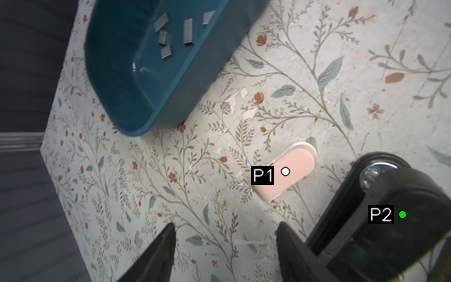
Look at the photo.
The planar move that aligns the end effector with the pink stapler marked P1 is 5.1 cm to the right and 0.7 cm up.
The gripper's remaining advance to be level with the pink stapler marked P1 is 4.6 cm.
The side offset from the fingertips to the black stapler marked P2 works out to 9.3 cm to the right.
